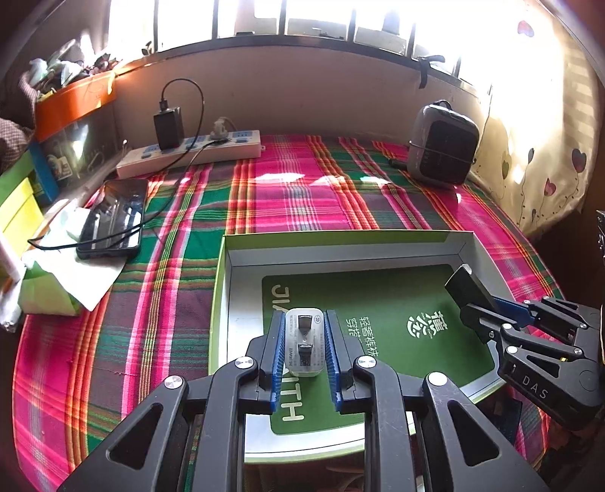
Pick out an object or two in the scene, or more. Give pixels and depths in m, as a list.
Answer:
- black glossy smartphone (114, 220): 0.192 m
- black boxy adapter (168, 127): 0.281 m
- green printed floor (394, 296): 0.179 m
- long white plastic power strip (189, 153): 0.303 m
- dark grille (442, 148): 0.282 m

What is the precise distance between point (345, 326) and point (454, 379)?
0.099 metres

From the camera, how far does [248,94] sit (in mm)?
382

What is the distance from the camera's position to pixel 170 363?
12.9 centimetres

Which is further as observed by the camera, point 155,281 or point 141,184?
point 141,184

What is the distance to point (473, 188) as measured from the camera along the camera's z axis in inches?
14.55

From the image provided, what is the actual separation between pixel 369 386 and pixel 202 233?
19.9cm

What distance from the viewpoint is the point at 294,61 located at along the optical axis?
341 mm

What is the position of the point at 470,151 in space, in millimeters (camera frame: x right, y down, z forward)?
(271, -169, 273)

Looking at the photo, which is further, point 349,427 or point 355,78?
point 355,78

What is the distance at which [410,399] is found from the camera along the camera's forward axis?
6.1cm

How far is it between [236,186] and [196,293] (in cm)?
15.2

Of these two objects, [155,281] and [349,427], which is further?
[155,281]

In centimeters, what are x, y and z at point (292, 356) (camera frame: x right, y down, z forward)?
(-0.4, 4.3, 9.5)

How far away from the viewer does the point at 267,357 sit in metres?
0.080

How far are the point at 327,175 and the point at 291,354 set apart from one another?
271mm

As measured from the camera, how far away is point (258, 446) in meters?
0.099

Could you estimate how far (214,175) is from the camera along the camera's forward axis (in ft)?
0.948
